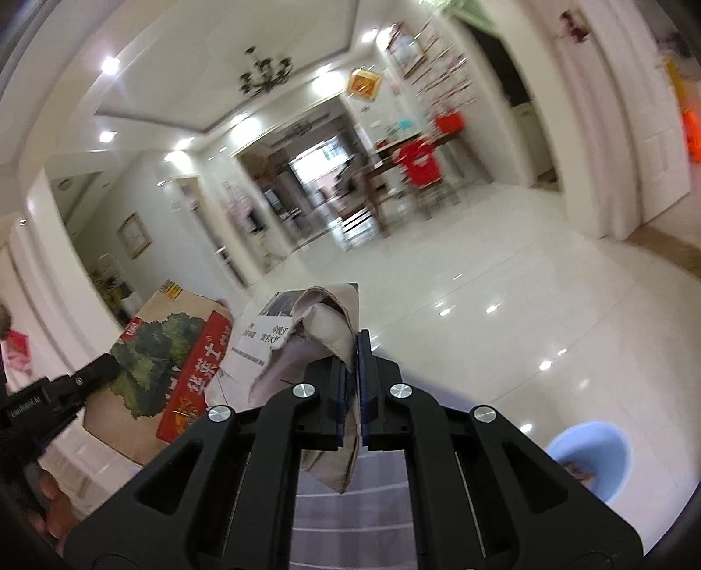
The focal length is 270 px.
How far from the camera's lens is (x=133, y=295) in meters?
2.896

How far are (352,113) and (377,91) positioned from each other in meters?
0.599

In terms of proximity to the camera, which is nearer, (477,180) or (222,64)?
(222,64)

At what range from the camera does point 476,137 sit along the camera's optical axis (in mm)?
2509

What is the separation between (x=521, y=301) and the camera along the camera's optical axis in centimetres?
113.2

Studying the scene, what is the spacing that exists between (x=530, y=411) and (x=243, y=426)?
3.201 ft

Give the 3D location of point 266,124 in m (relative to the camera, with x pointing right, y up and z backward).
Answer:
(-1.446, 2.488, -3.936)

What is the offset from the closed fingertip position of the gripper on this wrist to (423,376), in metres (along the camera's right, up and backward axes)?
(0.312, -0.424, -0.961)

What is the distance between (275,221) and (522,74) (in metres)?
4.261

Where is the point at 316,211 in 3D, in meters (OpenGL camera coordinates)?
(-0.661, 1.106, -4.940)

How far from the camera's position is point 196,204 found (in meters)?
3.636

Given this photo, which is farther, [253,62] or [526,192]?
[253,62]

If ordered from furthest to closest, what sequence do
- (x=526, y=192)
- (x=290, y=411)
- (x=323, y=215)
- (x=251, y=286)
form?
(x=323, y=215), (x=251, y=286), (x=526, y=192), (x=290, y=411)

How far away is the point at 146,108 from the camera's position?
1.870m

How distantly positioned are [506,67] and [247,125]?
3.966 m

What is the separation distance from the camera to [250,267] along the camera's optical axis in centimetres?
418.3

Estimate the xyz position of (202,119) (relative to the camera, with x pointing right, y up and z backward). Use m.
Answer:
(-2.231, 2.253, -3.110)

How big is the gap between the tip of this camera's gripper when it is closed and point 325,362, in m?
0.030

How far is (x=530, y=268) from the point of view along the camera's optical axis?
127.7 cm

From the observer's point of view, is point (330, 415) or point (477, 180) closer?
point (330, 415)

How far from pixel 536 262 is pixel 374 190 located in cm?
202.0

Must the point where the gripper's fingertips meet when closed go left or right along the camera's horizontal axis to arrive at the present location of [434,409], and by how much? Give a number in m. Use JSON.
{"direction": "right", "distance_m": 0.023}

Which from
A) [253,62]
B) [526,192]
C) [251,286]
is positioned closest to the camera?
[526,192]

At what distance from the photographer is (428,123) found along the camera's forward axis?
342.4 cm

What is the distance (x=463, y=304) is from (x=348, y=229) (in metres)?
2.167

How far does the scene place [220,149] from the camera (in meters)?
3.977

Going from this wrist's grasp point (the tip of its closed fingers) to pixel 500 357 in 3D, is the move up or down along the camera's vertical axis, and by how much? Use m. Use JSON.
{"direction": "down", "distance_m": 0.315}
